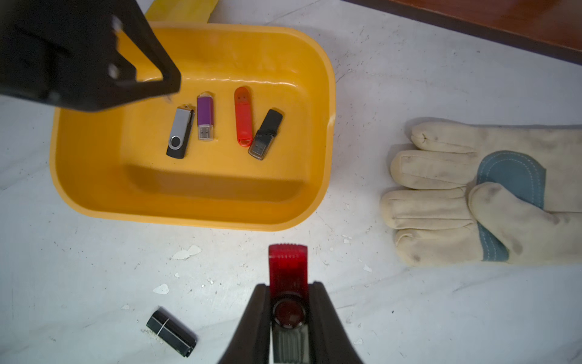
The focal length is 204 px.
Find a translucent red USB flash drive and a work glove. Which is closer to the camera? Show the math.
Translucent red USB flash drive: at (288, 261), depth ≈ 8.6 cm
Work glove: at (472, 194), depth ≈ 21.0 cm
Depths: 8.6 < 21.0
Closer: translucent red USB flash drive
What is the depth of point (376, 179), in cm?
23.2
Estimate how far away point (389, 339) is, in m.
0.221
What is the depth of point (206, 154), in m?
0.241
